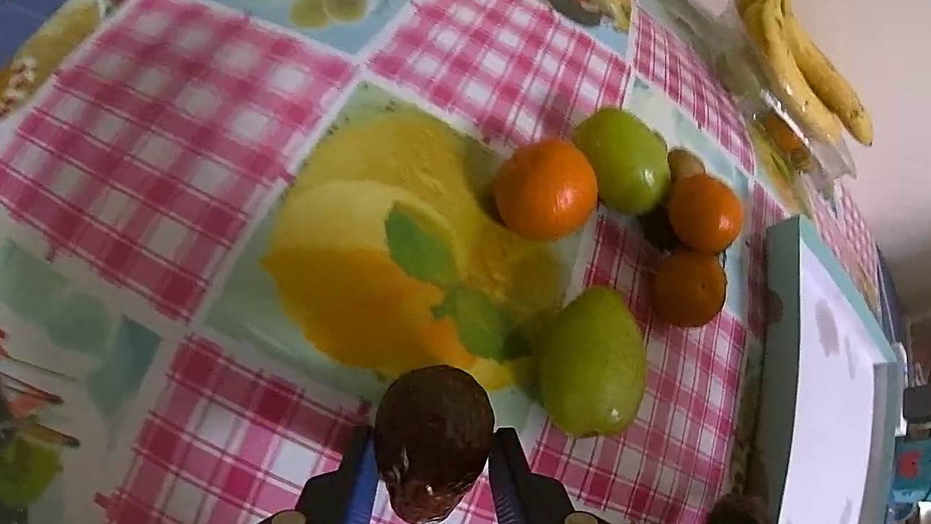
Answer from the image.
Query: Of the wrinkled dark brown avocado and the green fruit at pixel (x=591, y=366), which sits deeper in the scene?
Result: Probably the green fruit.
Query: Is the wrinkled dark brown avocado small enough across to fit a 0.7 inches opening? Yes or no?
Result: no
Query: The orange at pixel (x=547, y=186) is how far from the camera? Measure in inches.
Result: It's 5.6 inches away.
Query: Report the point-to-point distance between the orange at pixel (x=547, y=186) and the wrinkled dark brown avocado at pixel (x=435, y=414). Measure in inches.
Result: ~3.5 inches
